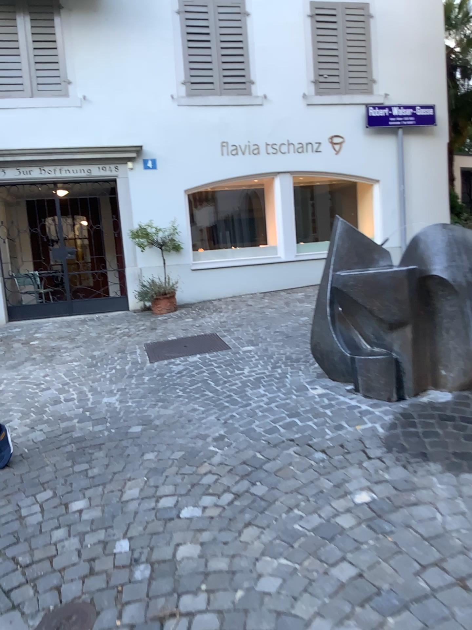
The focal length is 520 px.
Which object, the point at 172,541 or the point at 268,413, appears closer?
the point at 172,541

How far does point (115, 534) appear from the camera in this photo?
2330 mm

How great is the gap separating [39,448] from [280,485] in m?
1.70

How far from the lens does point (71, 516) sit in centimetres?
253

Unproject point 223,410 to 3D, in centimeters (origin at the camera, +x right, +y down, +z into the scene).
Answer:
(-8, 70, 356)

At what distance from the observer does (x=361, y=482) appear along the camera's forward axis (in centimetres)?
243

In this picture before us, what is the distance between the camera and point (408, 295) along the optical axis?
327 cm

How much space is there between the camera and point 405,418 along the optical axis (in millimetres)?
2939

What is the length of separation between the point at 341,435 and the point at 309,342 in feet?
3.68

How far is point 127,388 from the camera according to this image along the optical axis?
4293mm

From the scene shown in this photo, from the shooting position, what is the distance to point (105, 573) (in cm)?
208

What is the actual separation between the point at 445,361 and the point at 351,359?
0.59 metres

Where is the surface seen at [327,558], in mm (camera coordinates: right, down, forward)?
(345, 937, 1951)

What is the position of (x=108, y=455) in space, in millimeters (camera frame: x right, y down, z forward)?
(-762, 884, 3133)

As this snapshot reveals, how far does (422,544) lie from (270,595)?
0.61m

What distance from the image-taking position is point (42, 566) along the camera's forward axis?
218 cm

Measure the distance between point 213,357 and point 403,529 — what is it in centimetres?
302

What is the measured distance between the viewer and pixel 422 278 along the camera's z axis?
10.9 feet

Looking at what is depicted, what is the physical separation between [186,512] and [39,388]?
2.52 meters
